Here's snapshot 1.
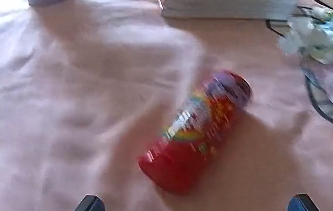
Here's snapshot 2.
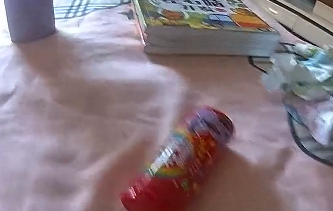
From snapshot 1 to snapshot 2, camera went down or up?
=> up
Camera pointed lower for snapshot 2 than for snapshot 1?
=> no
